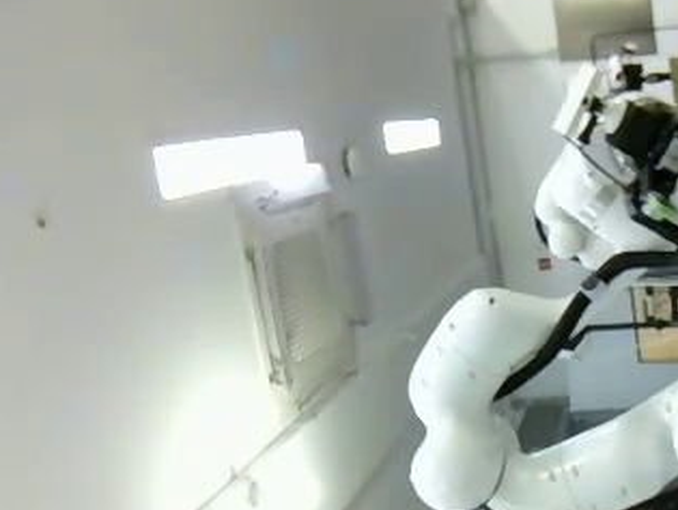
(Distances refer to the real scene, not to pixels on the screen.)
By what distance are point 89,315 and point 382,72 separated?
2802 millimetres

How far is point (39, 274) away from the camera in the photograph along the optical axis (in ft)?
6.56

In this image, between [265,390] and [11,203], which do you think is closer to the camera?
[11,203]

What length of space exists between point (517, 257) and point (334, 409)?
319.7 cm

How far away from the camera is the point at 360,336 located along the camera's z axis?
3.91 m

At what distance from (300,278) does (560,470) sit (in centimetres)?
250.3

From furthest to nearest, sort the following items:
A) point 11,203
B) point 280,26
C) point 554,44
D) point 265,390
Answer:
point 554,44
point 280,26
point 265,390
point 11,203

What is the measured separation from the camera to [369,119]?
168.91 inches

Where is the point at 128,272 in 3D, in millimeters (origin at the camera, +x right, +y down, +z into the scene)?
(-646, 41, 2351)

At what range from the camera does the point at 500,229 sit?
6.30 meters

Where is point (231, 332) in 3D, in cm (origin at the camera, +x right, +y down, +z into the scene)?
(-39.4, 27.4, 283.7)

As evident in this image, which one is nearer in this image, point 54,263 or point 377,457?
point 54,263

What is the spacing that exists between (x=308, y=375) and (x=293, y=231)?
615 mm

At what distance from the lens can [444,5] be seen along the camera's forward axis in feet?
19.49

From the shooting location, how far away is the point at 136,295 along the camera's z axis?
2.37 meters

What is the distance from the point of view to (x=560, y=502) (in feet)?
2.90

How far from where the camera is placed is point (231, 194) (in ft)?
9.62

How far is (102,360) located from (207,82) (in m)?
1.14

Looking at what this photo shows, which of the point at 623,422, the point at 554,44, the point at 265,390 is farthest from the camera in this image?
the point at 554,44

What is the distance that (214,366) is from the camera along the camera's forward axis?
272.0 cm

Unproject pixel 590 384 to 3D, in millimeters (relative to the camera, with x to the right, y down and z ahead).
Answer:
(1691, 859, 5049)

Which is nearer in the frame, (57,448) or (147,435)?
(57,448)

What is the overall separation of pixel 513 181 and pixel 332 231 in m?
2.90
